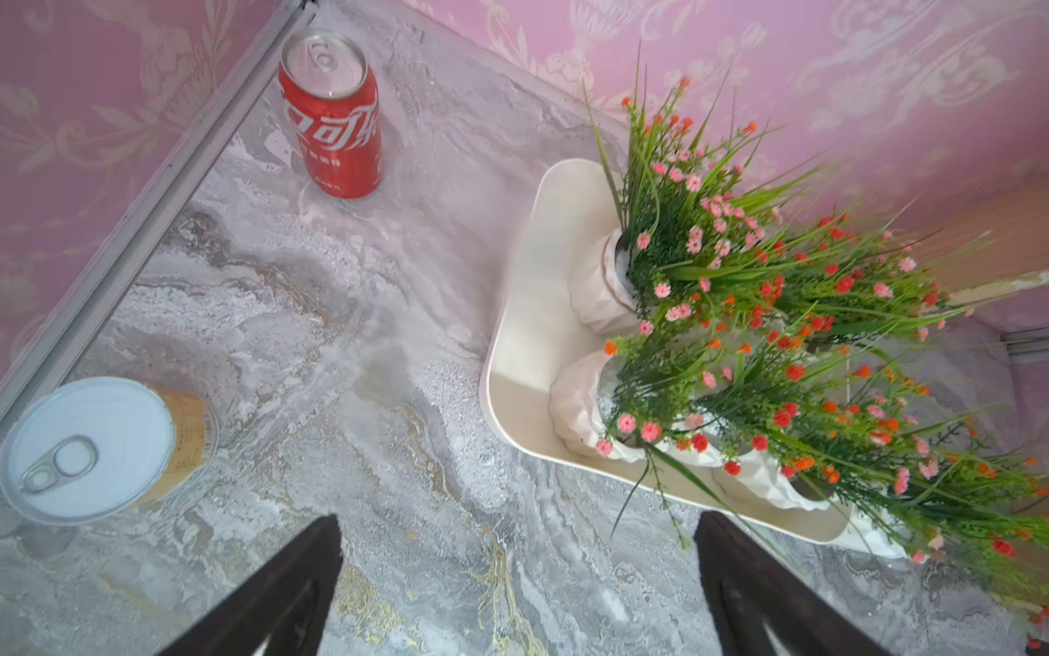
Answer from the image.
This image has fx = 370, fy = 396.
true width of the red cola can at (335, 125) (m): 0.062
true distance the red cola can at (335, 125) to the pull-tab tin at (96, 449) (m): 0.231
